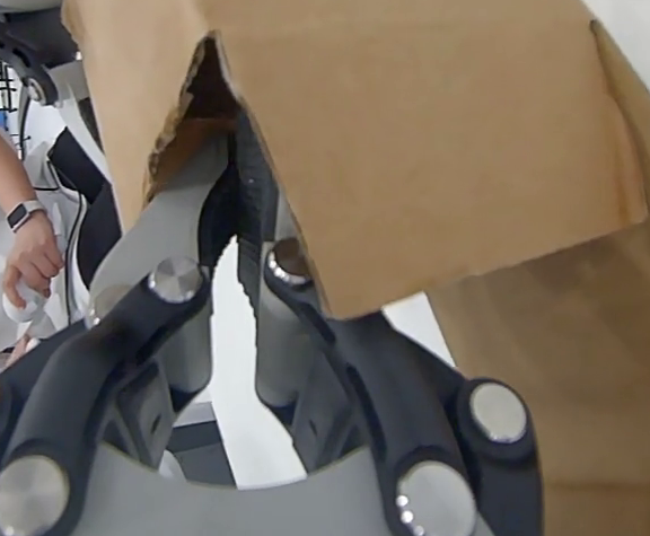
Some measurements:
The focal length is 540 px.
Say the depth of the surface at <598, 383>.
12.6 centimeters

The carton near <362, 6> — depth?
7.8 centimeters

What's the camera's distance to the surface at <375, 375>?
7.6 centimeters

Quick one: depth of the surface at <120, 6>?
8.9 centimeters

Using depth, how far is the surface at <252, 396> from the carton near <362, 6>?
27.3 centimeters

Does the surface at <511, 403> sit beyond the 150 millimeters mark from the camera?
no

